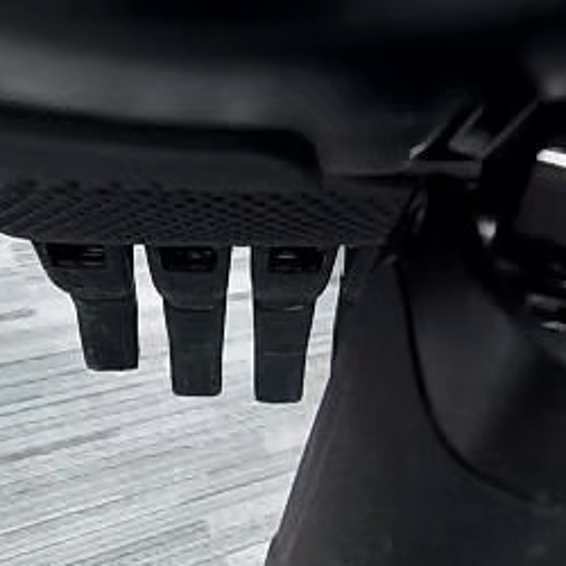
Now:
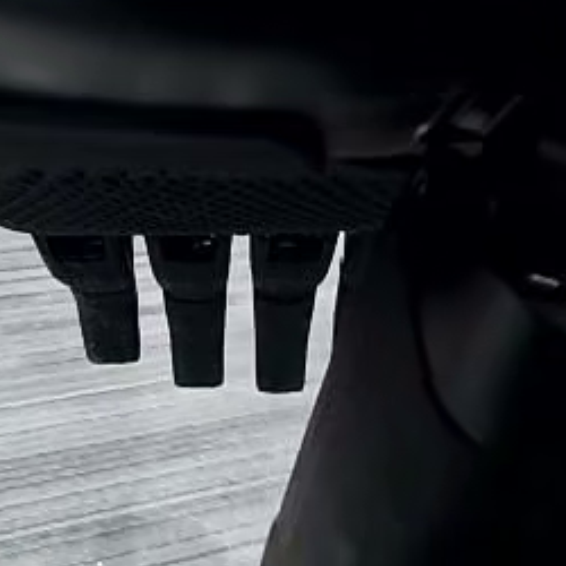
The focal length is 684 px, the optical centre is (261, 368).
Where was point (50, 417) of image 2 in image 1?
out of view
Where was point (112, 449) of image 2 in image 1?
out of view
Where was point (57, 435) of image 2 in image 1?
out of view
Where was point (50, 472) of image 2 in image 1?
out of view
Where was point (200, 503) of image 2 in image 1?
out of view
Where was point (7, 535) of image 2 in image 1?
out of view
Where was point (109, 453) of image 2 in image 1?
out of view
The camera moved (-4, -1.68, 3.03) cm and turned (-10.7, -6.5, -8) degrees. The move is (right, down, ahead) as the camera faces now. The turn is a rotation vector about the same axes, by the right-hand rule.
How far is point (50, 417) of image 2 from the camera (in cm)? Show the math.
In image 1: out of view, so can't triangulate
Depth ≈ 56.5 cm
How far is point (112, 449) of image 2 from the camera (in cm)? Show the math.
In image 1: out of view, so can't triangulate
Depth ≈ 56.7 cm
